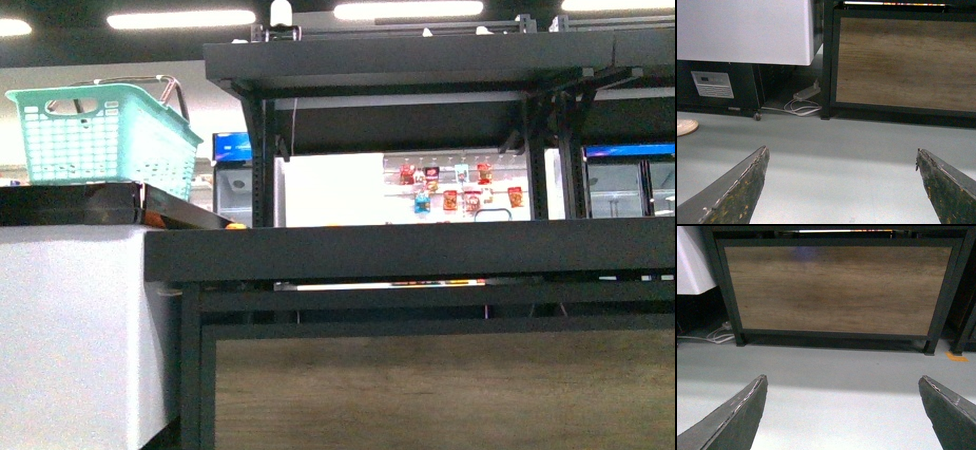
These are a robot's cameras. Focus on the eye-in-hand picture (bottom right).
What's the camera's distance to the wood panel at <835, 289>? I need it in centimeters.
It's 86.4 cm away.
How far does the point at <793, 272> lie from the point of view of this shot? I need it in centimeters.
83.8 cm, roughly.
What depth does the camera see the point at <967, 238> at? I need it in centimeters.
Close to 72.7 cm.
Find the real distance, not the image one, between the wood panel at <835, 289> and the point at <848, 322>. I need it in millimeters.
Roughly 184 mm.
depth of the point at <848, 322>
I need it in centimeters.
I'd say 95.1 cm.
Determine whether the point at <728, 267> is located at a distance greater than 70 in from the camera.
no
